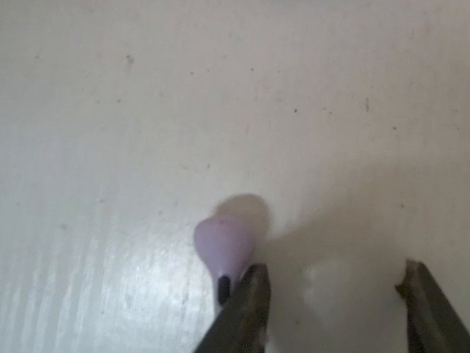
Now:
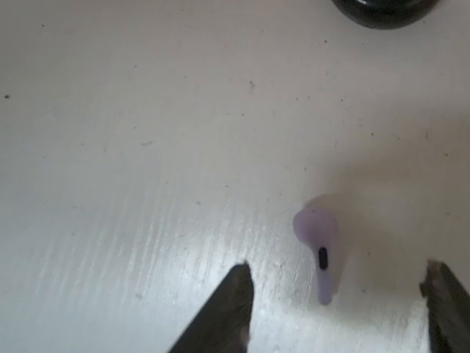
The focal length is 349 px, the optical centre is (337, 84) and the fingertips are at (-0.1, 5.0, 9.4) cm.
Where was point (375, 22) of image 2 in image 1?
out of view
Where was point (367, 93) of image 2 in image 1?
[286, 57]
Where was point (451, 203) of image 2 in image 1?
[405, 191]
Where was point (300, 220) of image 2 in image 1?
[204, 235]
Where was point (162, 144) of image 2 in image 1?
[9, 151]
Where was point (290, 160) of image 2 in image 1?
[188, 157]
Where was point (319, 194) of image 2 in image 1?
[229, 197]
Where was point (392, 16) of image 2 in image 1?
out of view
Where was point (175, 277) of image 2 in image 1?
[35, 335]
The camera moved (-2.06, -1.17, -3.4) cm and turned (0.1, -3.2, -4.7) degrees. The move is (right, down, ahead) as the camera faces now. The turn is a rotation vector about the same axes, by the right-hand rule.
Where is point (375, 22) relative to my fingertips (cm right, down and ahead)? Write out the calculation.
Match in image 1: out of view, so can't triangulate
Estimated depth ≈ 12.9 cm
Right of the camera ≈ 1.4 cm
Down from the camera ≈ -2.1 cm
Offset = (right, down, depth) - fingertips = (1.4, -2.1, 12.9) - (-0.1, 5.0, 9.4) = (1.5, -7.1, 3.5) cm
Is that point where the fingertips would close? no
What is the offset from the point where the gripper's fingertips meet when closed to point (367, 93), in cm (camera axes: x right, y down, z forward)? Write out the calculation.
Match in image 1: (286, 57)
Lens distortion: small
With the camera's turn undone = (286, 57) rotated by (-0.1, 3.2, 4.7) degrees = (308, 55)
Shift in x = 308 - 367 = -59 px
Pixels from centre = 308 - 337 = -29 px
Depth = (focal length × move right - pixels from centre × move ahead) / shift = (349 × (-2.06) - (-29) × (-3.4)) / (-59) = (-718.94 - 98.6) / (-59) = -817.54 / (-59) = 13.9 cm
Right of the camera = (x - centre x) × depth / focal length = (367 - 337) × 13.9 / 349 = 1.2 cm
Down from the camera = (y - centre y) × depth / focal length = (93 - 84) × 13.9 / 349 = 0.4 cm
Offset = (right, down, depth) - fingertips = (1.2, 0.4, 13.9) - (-0.1, 5.0, 9.4) = (1.3, -4.6, 4.5) cm
Is that point where the fingertips would close? no
